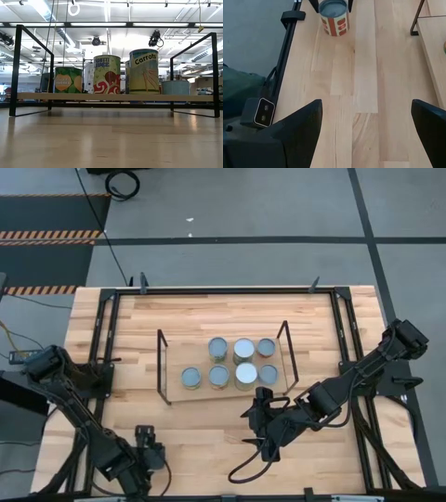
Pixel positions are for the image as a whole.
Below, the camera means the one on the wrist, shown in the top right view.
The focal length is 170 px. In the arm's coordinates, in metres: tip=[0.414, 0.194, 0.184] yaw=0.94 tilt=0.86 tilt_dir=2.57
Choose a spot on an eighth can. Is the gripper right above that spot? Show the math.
Eighth can: at (333, 14)
Where the gripper would land: (367, 142)
Offset right in the image ≈ -0.063 m
Offset up in the image ≈ 0.244 m
Image right, in the arm's axes = (cos(yaw), sin(yaw)) = (cos(0.94), sin(0.94)) = (0.590, 0.808)
Image up, in the arm's axes = (-sin(yaw), cos(yaw)) = (-0.808, 0.590)
Move = offset right * image right + offset up * image up = -0.063 * (0.590, 0.808) + 0.244 * (-0.808, 0.590) = (-0.234, 0.093) m
Goal = tip + move = (0.414, 0.194) + (-0.234, 0.093) = (0.180, 0.287) m
Distance to move = sqrt((-0.234)^2 + 0.093^2) = 0.252 m
Lined up (within 0.02 m)? 0.252 >= 0.02, so no
